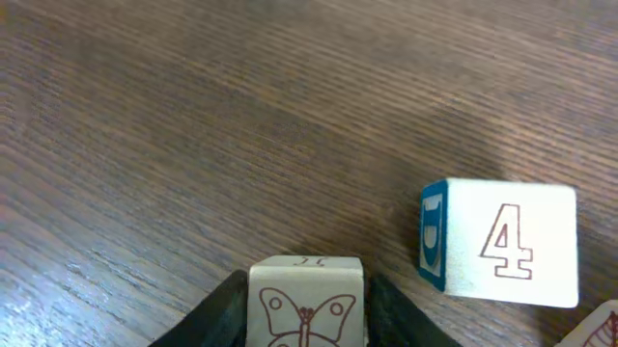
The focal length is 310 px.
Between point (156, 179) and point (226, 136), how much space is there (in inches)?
1.32

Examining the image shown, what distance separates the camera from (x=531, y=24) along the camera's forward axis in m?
0.119

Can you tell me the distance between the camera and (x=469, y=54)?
0.120 m

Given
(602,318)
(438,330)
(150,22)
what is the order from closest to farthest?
(438,330), (602,318), (150,22)

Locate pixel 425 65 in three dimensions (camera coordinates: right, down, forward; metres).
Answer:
(0.046, -0.042, 0.122)

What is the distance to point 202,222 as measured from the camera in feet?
0.399

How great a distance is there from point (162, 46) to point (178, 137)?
1.70 inches

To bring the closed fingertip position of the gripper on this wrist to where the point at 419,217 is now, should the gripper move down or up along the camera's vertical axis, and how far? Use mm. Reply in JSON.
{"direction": "up", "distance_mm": 19}

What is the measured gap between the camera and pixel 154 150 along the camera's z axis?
0.129 m

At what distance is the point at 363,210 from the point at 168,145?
0.083 meters

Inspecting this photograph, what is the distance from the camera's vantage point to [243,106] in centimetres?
12.8

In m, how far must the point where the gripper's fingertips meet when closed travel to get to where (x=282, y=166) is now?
0.047

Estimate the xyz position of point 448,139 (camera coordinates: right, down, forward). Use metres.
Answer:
(0.053, -0.012, 0.116)

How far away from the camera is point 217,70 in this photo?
0.132 m

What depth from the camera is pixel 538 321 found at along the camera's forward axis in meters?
0.103

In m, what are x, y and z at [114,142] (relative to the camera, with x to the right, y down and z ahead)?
(-0.081, -0.013, 0.132)

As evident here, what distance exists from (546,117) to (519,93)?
0.012m

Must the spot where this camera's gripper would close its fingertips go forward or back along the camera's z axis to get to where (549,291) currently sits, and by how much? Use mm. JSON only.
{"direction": "back", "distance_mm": 18}

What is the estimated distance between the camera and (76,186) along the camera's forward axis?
5.14 inches

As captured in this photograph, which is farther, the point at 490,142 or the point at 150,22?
the point at 150,22

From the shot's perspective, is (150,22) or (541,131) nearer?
(541,131)

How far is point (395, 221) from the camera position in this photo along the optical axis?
113mm

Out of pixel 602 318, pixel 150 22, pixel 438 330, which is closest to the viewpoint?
pixel 438 330

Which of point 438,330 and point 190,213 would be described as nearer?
point 438,330

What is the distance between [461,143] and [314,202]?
0.059 metres

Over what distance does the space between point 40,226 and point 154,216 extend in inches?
2.02

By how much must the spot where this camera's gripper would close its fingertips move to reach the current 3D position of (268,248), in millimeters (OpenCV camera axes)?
(-14, -6, 22)
